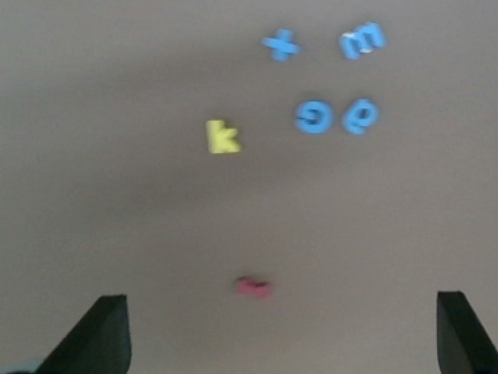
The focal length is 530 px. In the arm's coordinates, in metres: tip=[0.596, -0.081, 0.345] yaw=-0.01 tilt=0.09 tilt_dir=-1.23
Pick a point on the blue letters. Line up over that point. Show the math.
Blue letters: pixel (351, 46)
Spot straight below the gripper: (291, 102)
Gap right in the picture: about 0.056 m
Gap up in the picture: about 0.054 m
Picture right, in the arm's axes = (cos(yaw), sin(yaw)) = (cos(-0.01), sin(-0.01)) = (1.000, -0.010)
Picture up, in the arm's axes = (-sin(yaw), cos(yaw)) = (0.010, 1.000)
Move = gap right * picture right + gap up * picture up = 0.056 * (1.000, -0.010) + 0.054 * (0.010, 1.000) = (0.057, 0.053) m
Goal = tip + move = (0.596, -0.081) + (0.057, 0.053) = (0.653, -0.028) m
Length of the move = sqrt(0.057^2 + 0.053^2) = 0.078 m
Lined up to begin with (within 0.02 m)? 0.078 >= 0.02, so no
